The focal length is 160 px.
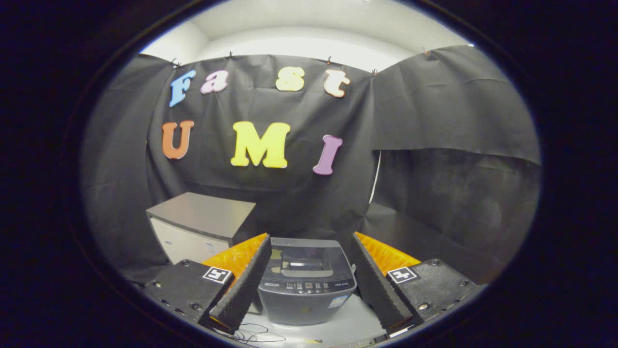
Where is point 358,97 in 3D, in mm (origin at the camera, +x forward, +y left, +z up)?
(908, -306, 620)

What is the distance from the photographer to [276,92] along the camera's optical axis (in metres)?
0.82

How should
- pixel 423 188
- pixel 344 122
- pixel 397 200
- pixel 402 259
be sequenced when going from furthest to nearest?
pixel 344 122 → pixel 397 200 → pixel 423 188 → pixel 402 259

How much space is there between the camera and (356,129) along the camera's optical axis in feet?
3.17

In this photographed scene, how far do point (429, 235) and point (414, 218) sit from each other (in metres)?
0.15

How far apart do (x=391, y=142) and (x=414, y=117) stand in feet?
0.71

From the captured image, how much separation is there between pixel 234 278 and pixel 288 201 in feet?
3.18

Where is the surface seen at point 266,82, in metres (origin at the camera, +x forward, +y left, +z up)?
(0.785, 0.301, 0.686)

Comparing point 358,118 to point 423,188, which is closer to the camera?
point 423,188

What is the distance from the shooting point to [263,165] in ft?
2.99

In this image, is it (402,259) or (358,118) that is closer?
(402,259)

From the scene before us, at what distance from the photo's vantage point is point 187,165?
797 millimetres

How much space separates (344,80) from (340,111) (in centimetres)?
29.3

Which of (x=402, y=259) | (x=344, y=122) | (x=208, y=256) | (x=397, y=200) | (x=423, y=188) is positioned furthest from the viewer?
(x=344, y=122)

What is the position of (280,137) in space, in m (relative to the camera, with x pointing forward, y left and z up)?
(0.889, 0.197, 0.264)

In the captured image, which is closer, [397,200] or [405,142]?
[405,142]

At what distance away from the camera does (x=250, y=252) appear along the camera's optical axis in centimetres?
10.4

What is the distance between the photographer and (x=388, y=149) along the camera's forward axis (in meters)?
0.78

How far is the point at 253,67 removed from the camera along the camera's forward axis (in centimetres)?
73.1

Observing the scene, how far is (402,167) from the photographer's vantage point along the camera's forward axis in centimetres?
77.5

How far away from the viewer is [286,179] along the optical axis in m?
0.97

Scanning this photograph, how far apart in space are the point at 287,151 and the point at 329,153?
260 millimetres

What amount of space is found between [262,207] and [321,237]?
0.53 meters
